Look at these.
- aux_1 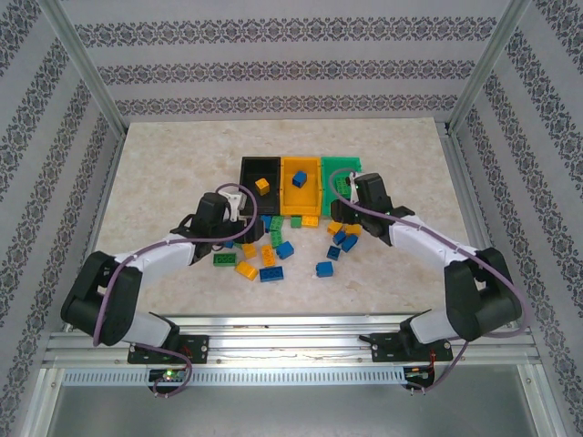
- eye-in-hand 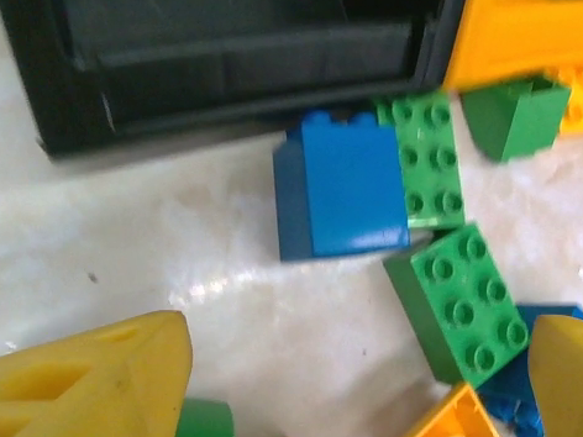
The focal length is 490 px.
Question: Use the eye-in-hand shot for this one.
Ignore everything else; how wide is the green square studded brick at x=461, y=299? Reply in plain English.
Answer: The breadth of the green square studded brick at x=461, y=299 is about 1.4 inches.

